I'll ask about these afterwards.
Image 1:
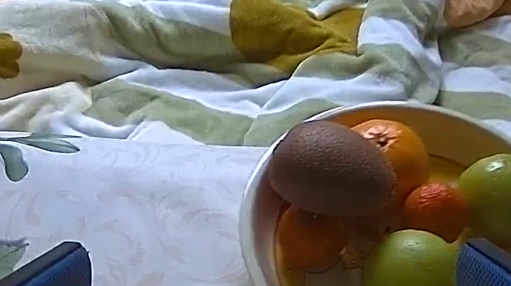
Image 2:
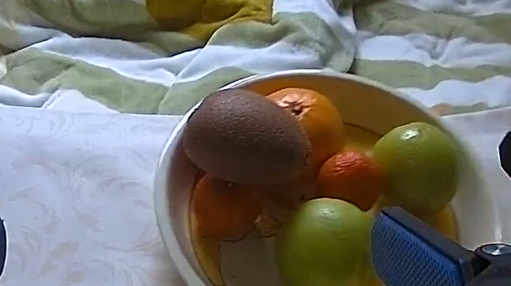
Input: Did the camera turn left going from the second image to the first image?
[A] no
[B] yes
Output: B
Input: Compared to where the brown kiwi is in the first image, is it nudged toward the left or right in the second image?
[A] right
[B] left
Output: B
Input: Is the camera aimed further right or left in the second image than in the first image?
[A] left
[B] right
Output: B
